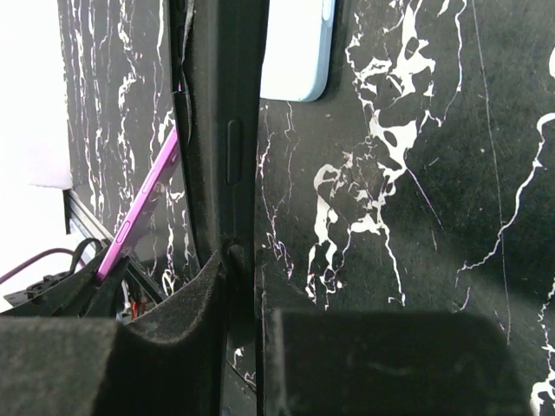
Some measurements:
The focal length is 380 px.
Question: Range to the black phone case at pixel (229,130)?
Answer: approx. 8.6 cm

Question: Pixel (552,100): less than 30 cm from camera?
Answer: yes

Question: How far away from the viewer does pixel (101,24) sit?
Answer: approx. 44.9 cm

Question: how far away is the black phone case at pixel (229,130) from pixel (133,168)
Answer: approx. 39.7 cm

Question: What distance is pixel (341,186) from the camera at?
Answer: approx. 22.2 cm

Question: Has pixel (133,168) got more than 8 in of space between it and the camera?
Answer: yes

